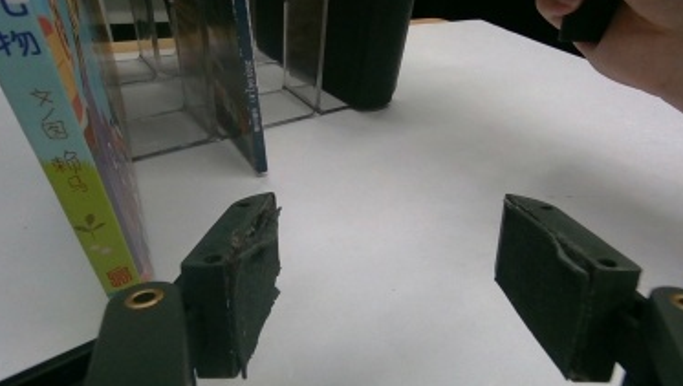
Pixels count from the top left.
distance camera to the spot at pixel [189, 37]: 27 cm.
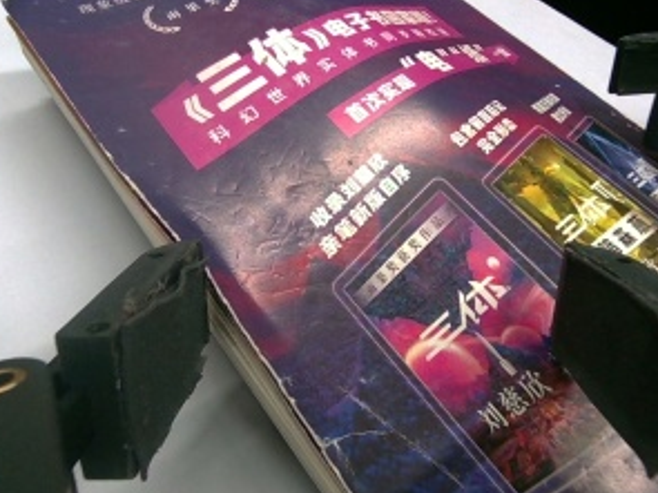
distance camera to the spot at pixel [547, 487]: 10 cm.
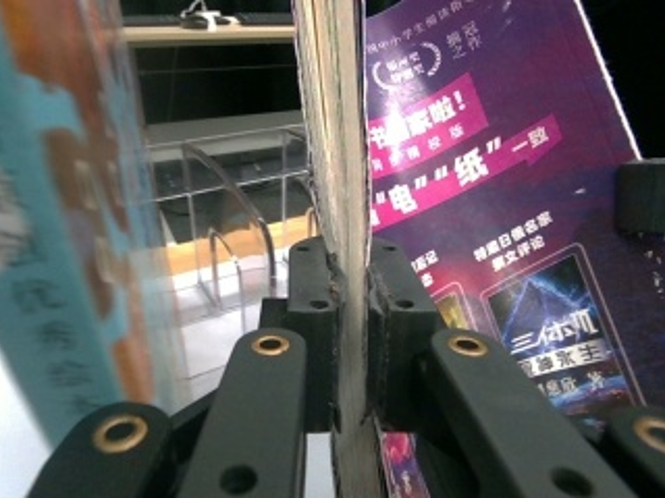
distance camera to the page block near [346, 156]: 9 cm.
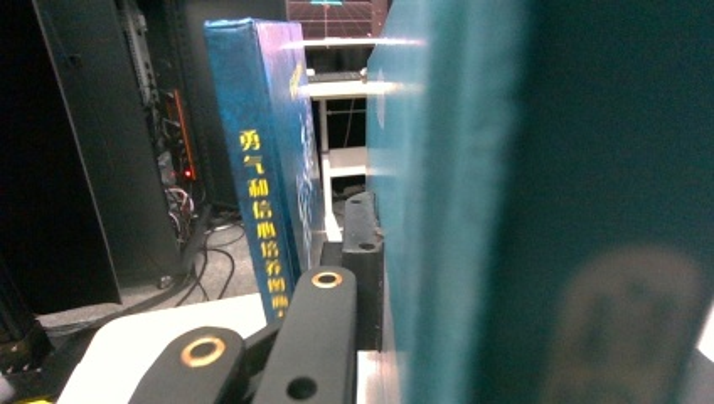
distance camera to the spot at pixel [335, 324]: 7 cm.
